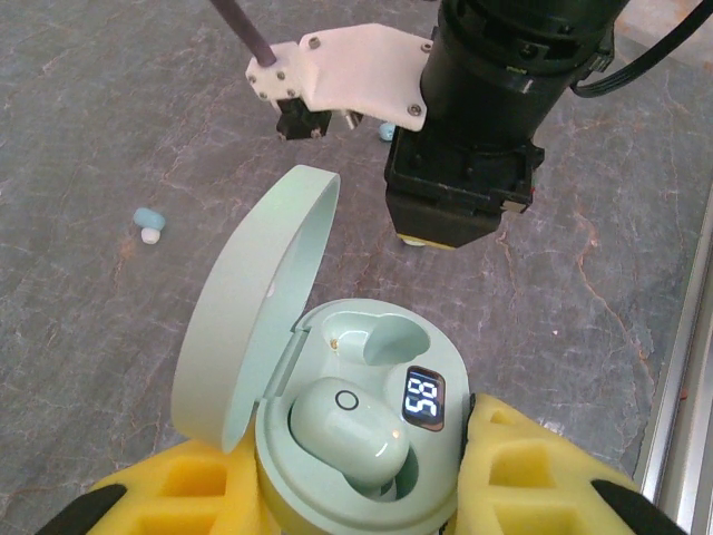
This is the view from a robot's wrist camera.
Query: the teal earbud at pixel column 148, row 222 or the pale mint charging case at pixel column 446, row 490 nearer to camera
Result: The pale mint charging case.
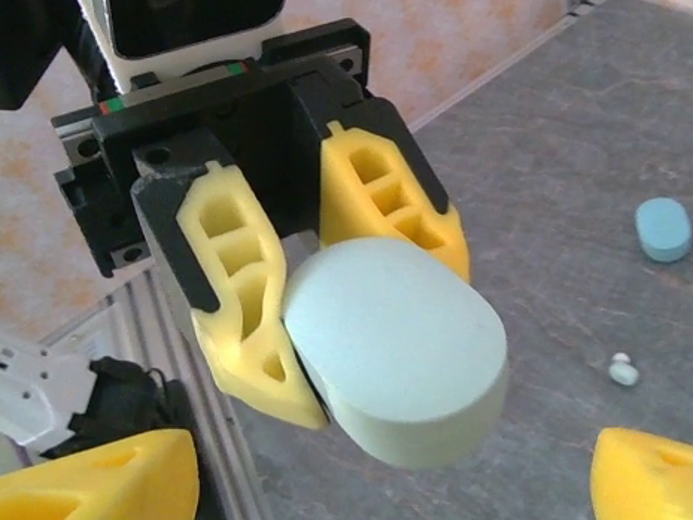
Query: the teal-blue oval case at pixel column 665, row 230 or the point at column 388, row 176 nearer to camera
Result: The point at column 388, row 176.
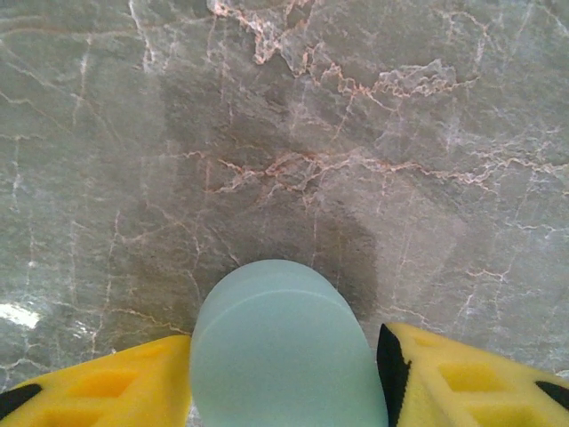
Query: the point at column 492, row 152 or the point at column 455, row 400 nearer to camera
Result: The point at column 455, row 400.
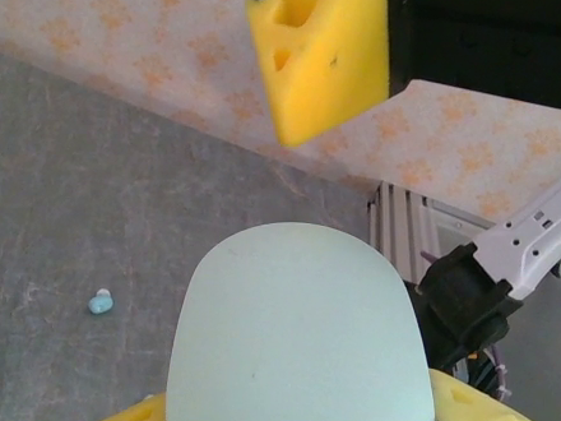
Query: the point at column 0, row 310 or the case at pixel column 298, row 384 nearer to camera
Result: The case at pixel column 298, row 384.
